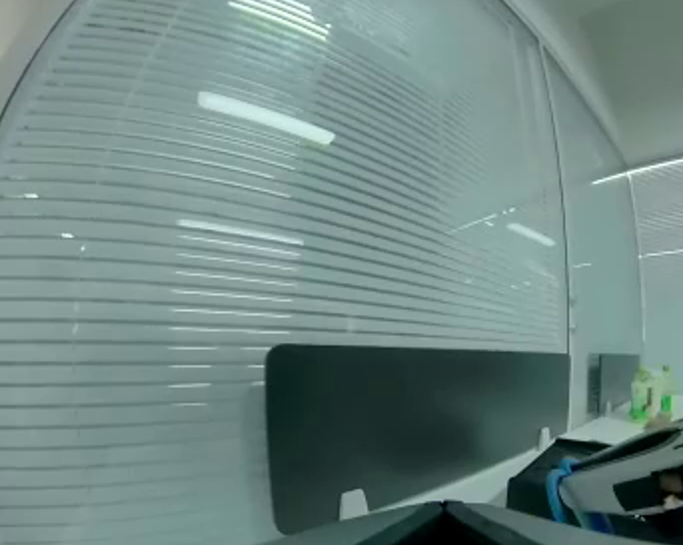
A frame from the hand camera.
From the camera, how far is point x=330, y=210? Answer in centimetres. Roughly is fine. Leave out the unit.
47

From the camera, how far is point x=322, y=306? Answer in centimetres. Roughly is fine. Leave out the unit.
43

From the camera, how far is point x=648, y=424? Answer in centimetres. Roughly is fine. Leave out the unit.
53

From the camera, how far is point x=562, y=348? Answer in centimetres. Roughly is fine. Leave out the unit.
71

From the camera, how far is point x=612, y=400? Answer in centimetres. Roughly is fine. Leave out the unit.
79

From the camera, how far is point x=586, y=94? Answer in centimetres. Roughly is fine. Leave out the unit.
125

